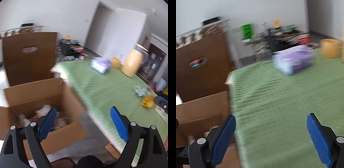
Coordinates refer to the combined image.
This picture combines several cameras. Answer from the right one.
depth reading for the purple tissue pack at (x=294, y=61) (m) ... 0.46
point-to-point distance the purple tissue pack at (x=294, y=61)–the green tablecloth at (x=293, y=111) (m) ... 0.20
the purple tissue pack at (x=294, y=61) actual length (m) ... 0.16
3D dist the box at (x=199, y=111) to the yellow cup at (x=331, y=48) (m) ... 0.66
